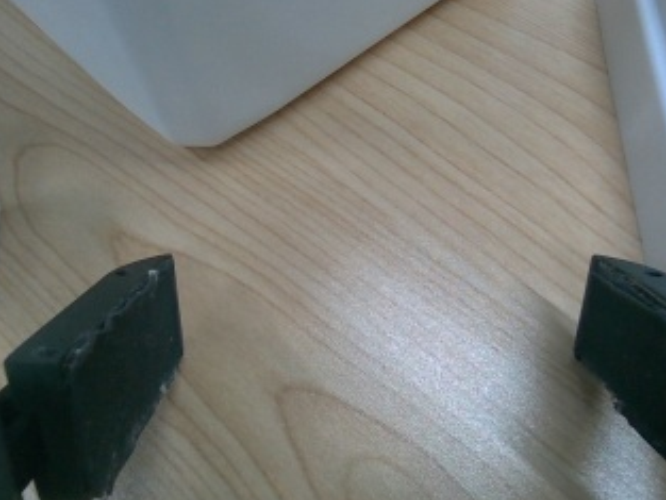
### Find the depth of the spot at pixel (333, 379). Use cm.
Its depth is about 9.8 cm.

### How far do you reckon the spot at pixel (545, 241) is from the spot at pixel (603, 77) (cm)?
About 6.4 cm, straight-line.

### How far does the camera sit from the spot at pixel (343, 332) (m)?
About 0.103 m.

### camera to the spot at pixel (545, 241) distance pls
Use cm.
The spot at pixel (545, 241) sits about 11.2 cm away.

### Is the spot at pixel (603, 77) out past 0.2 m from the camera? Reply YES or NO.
NO

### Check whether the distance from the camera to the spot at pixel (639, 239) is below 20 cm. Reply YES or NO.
YES

